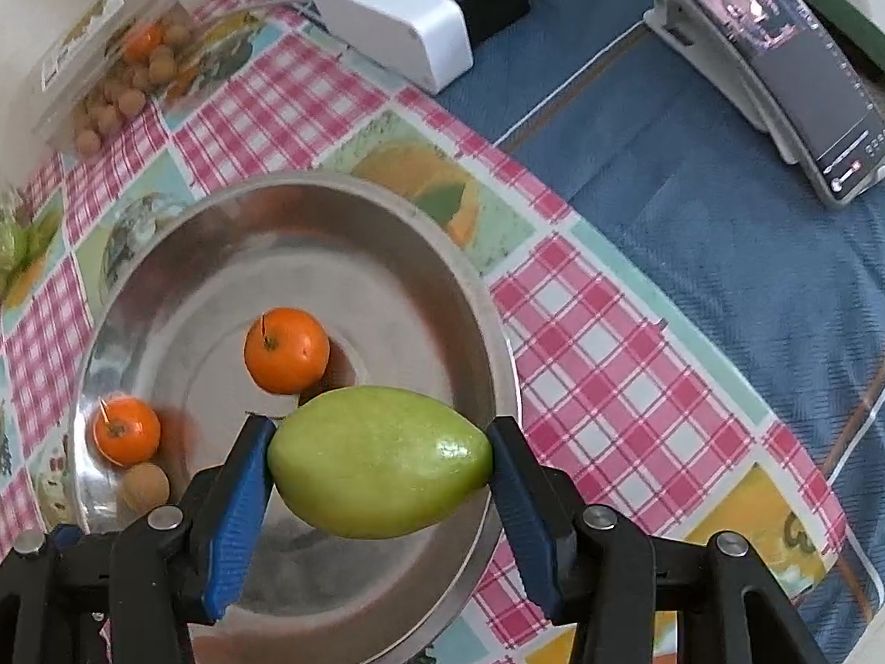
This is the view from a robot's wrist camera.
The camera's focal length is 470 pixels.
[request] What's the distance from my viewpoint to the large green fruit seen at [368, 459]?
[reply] Estimated at 9.9 centimeters.
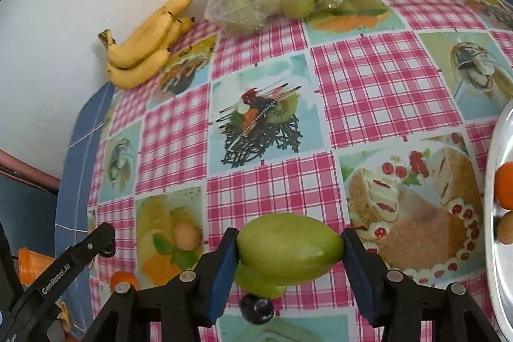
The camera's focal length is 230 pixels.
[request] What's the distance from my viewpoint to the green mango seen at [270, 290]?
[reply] Estimated at 13.9 centimeters.
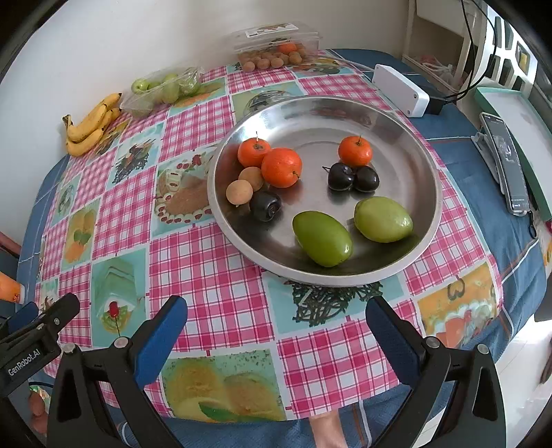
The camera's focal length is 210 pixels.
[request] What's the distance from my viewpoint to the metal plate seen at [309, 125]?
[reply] Estimated at 24.1 centimeters.
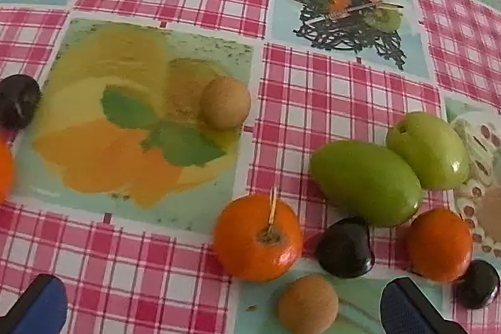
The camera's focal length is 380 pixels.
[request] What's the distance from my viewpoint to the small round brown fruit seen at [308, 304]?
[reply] Estimated at 14.4 centimeters.
